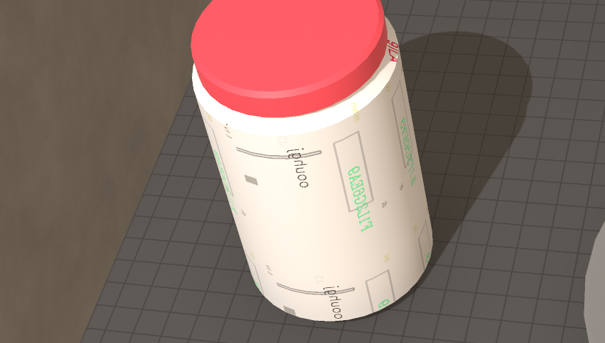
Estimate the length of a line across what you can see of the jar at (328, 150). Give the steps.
True size ≈ 8.7 cm
Edge pixels: (219, 171), (414, 135)
Apparent size = sqrt((414 - 219)^2 + (171 - 135)^2) = 198 px
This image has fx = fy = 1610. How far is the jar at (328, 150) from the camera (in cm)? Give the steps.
Depth = focal length * true size / apparent size = 1610 * 8.7 / 198 = 70.7 cm
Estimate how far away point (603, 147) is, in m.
0.80
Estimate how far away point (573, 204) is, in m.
0.78
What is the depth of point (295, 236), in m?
0.71
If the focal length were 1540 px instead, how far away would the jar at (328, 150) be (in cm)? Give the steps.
Depth = focal length * true size / apparent size = 1540 * 8.7 / 198 = 67.7 cm
